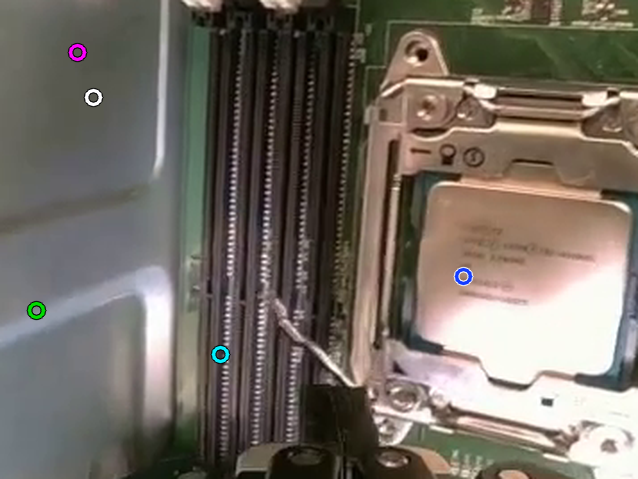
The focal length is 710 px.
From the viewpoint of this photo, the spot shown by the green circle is 152 millimetres away.
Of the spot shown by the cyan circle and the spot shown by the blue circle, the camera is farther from the spot shown by the cyan circle.
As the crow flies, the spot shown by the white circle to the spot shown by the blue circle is 93 millimetres.
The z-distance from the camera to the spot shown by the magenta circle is 149 millimetres.
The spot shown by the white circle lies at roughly 156 millimetres from the camera.
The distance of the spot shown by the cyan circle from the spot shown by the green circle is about 58 millimetres.
